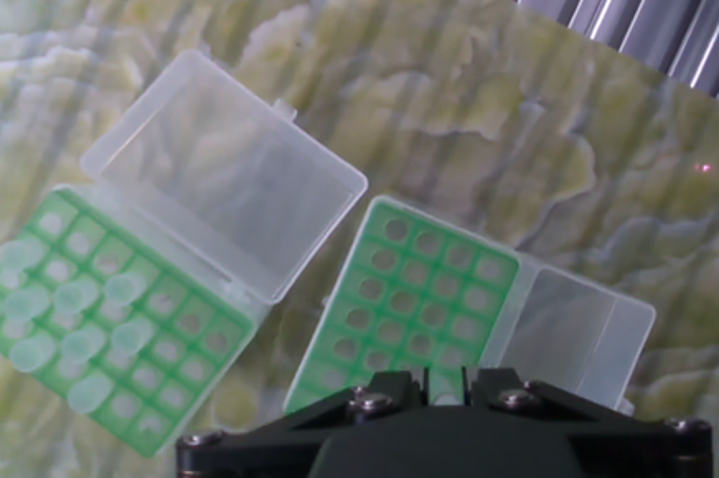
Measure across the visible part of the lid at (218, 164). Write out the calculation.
Real size ≈ 15.6 cm
Edges: (136, 103), (322, 242)
Size in pixels = √((322 - 136)² + (242 - 103)²) = 232 px
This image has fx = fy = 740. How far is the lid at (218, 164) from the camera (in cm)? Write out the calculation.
Distance = focal length × real size / size in pixels = 740 × 15.6 / 232 = 49.8 cm
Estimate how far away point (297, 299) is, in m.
0.52
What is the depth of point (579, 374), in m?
0.47
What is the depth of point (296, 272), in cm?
51.2
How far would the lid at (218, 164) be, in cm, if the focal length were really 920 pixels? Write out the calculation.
Distance = focal length × real size / size in pixels = 920 × 15.6 / 232 = 61.9 cm
